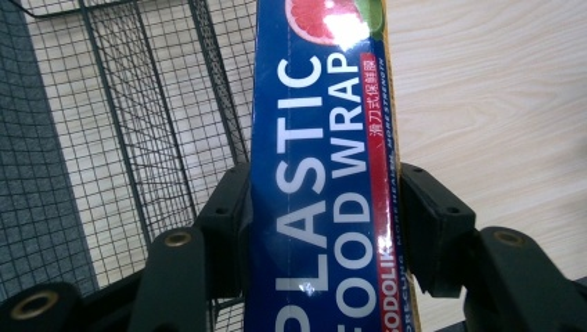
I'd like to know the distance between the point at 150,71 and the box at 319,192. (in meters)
About 0.330 metres
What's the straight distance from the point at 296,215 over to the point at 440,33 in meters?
About 0.398 metres
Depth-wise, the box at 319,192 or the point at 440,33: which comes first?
The box at 319,192
